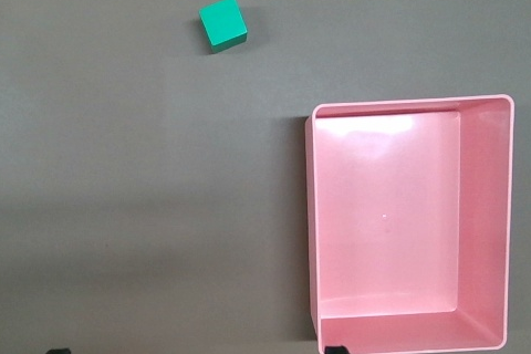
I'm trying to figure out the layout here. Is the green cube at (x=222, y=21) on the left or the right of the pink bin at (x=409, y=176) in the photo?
Left

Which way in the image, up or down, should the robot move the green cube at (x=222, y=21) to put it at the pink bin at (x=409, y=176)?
Down

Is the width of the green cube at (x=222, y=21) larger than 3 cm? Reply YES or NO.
YES

